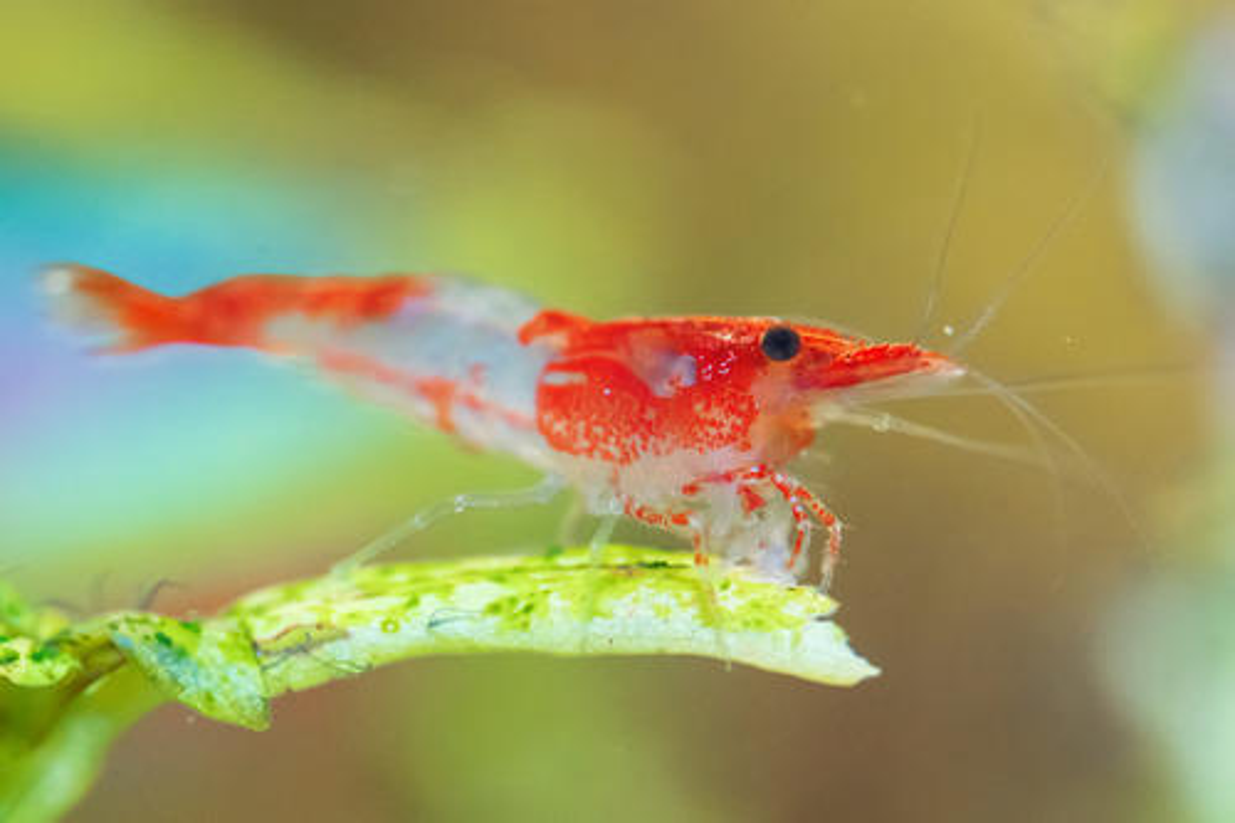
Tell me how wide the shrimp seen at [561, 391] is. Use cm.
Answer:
approximately 0.5 cm
